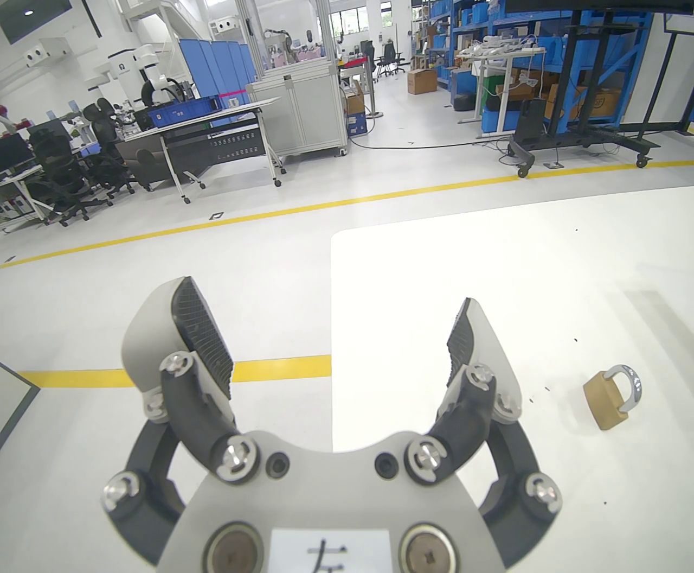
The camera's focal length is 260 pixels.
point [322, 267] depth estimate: 5.3ft
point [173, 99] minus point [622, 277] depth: 8.9ft
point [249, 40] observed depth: 7.9ft
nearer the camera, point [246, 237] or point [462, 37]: point [246, 237]
